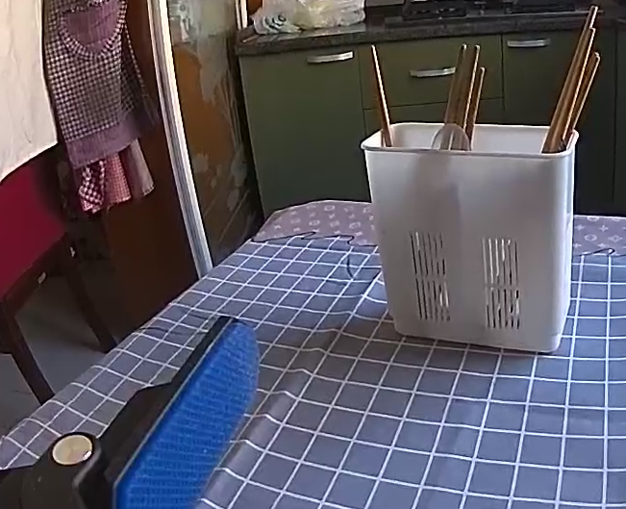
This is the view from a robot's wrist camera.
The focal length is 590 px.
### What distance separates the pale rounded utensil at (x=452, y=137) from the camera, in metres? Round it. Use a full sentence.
The range from the camera to the pale rounded utensil at (x=452, y=137) is 0.38 m.

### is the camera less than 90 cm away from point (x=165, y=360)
yes

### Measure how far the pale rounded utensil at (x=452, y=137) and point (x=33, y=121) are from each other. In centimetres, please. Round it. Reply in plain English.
Straight-line distance, the pale rounded utensil at (x=452, y=137) to point (x=33, y=121): 121 cm.

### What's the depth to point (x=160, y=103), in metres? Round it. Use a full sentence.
Relative to the camera, point (x=160, y=103) sits at a depth of 1.40 m.

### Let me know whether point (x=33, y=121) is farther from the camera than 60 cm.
yes

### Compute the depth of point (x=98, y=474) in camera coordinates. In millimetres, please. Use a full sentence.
Relative to the camera, point (x=98, y=474) sits at a depth of 80 mm.

